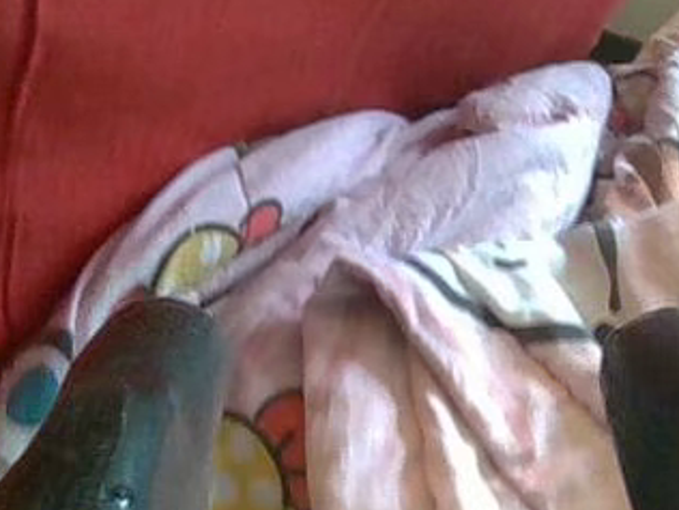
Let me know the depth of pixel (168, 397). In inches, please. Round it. It's roughly 3 inches from the lens.
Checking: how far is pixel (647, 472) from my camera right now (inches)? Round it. 4 inches, roughly.
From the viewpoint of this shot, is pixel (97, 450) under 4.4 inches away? yes
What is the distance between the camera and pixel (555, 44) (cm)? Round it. Looks like 70 centimetres.
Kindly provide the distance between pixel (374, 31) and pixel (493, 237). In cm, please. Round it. Just about 13 centimetres.
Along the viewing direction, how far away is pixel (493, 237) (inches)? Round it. 19 inches, roughly.
